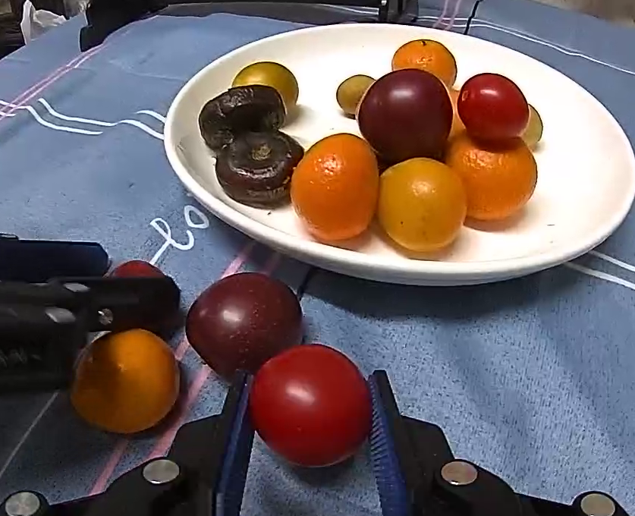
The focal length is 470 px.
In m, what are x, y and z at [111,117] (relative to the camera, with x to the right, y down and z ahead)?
(-0.149, -0.103, 0.307)

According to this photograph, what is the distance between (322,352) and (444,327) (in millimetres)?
73

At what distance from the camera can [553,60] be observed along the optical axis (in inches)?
14.47

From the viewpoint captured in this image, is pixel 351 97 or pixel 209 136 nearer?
pixel 209 136

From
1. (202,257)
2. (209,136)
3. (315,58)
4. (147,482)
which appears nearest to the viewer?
(147,482)

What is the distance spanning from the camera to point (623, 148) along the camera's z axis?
207mm

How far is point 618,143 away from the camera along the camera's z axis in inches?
8.37

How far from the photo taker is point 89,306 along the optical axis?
0.129 metres

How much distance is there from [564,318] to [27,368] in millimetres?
188

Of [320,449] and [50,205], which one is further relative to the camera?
[50,205]

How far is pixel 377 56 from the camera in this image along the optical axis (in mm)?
320

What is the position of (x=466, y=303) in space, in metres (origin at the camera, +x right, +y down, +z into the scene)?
(0.060, 0.018, 0.181)

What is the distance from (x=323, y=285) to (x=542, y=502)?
5.10 inches

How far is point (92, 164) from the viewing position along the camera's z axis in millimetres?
263

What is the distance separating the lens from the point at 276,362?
116 mm

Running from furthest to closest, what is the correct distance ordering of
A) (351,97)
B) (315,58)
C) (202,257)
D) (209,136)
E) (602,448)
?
(315,58) → (351,97) → (209,136) → (202,257) → (602,448)

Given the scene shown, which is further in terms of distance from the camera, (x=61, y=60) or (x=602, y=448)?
(x=61, y=60)

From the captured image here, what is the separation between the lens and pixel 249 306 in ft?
0.475

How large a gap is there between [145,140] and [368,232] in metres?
0.164

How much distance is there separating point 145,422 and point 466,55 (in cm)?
31.0

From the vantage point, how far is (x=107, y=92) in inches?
13.36

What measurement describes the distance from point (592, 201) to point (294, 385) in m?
0.176

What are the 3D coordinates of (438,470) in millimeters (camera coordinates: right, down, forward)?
(22, 39, 78)
